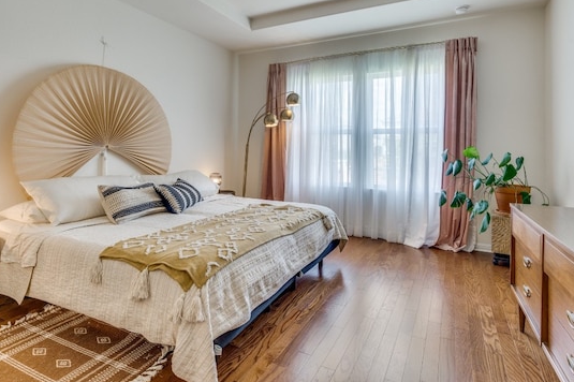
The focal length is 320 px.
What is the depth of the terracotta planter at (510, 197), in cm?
310.4
